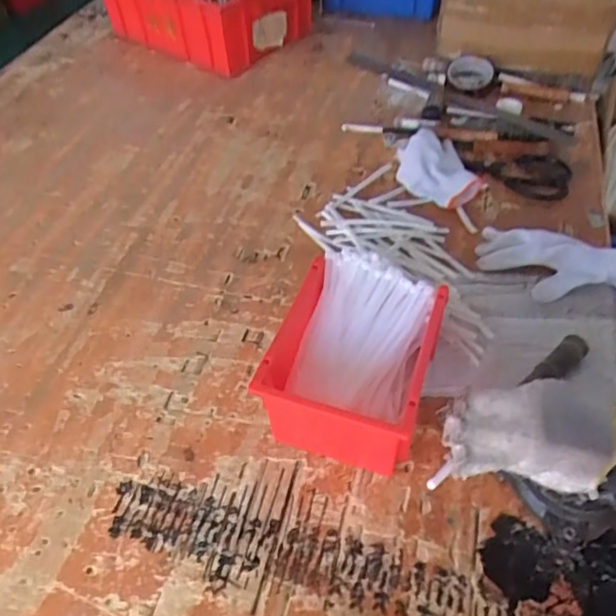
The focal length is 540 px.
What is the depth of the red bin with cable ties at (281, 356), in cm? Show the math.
Edge pixels: (324, 257), (278, 442)
Real size ≈ 20.6 cm
Size in pixels = √((324 - 278)² + (442 - 257)²) = 191 px
Depth = focal length × real size / size in pixels = 540 × 20.6 / 191 = 58.2 cm
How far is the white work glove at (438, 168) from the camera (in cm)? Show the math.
Edge pixels: (409, 138), (472, 198)
Real size ≈ 14.3 cm
Size in pixels = √((472 - 409)² + (198 - 138)²) = 87 px
Depth = focal length × real size / size in pixels = 540 × 14.3 / 87 = 88.8 cm
